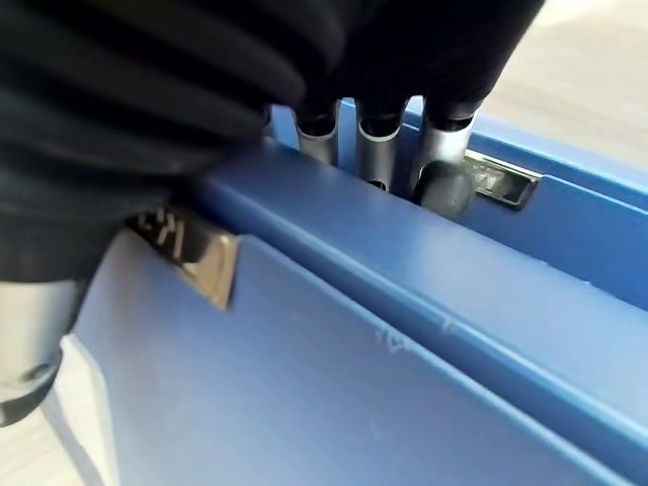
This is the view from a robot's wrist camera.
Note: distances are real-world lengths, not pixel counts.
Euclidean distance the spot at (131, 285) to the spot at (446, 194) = 99 mm
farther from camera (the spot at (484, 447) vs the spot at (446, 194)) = the spot at (446, 194)
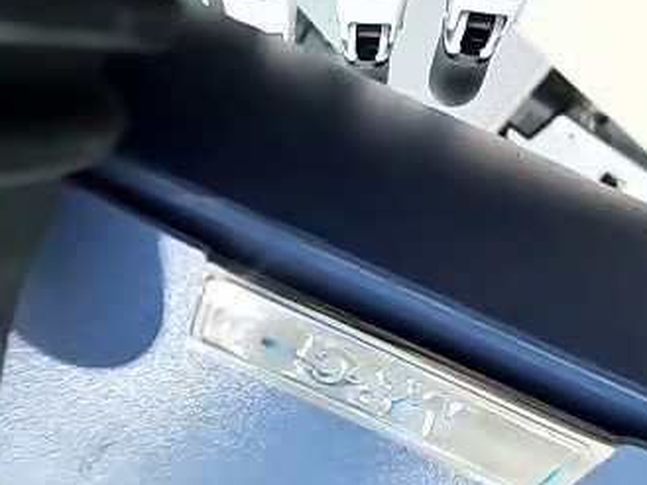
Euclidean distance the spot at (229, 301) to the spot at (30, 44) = 46 mm
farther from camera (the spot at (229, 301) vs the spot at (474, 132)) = the spot at (474, 132)
